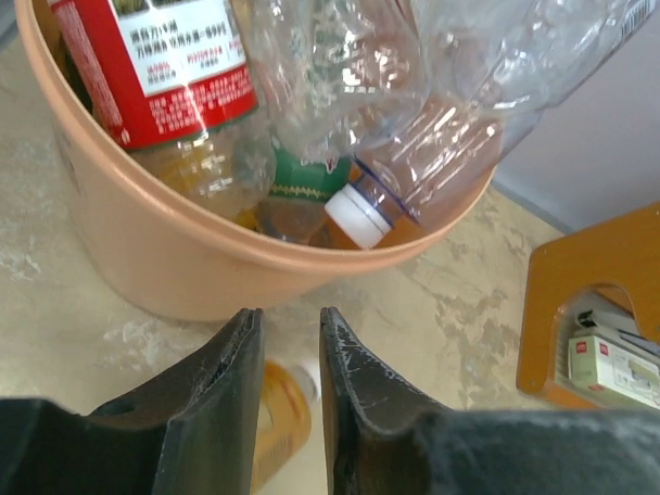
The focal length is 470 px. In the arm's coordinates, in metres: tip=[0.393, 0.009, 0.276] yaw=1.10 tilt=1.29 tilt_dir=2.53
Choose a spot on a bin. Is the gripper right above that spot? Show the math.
Bin: pixel (191, 267)
Where the gripper would land: (160, 390)
Offset right in the image: about -0.019 m (measured in the arm's xy plane; from this camera angle, the point appears right of the landing spot)
Offset up in the image: about 0.037 m
Image right, in the arm's axes = (cos(yaw), sin(yaw)) = (cos(1.10), sin(1.10)) = (0.454, 0.891)
Image up, in the arm's axes = (-sin(yaw), cos(yaw)) = (-0.891, 0.454)
Move = offset right * image right + offset up * image up = -0.019 * (0.454, 0.891) + 0.037 * (-0.891, 0.454) = (-0.042, 0.000) m
New position = tip + move = (0.393, 0.009) + (-0.042, 0.000) = (0.351, 0.009) m
Distance to move = sqrt((-0.042)^2 + 0.000^2) = 0.042 m
Lined up (within 0.02 m)? 0.042 >= 0.02, so no
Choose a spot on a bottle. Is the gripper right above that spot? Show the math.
Bottle: pixel (147, 23)
Where the gripper would land: (160, 390)
Offset right in the image: about -0.057 m
Offset up in the image: about 0.085 m
Image right, in the arm's axes = (cos(yaw), sin(yaw)) = (cos(1.10), sin(1.10)) = (0.454, 0.891)
Image up, in the arm's axes = (-sin(yaw), cos(yaw)) = (-0.891, 0.454)
Move = offset right * image right + offset up * image up = -0.057 * (0.454, 0.891) + 0.085 * (-0.891, 0.454) = (-0.102, -0.012) m
New position = tip + move = (0.393, 0.009) + (-0.102, -0.012) = (0.291, -0.003) m
Distance to move = sqrt((-0.102)^2 + (-0.012)^2) = 0.103 m
Lined up (within 0.02 m)? 0.103 >= 0.02, so no
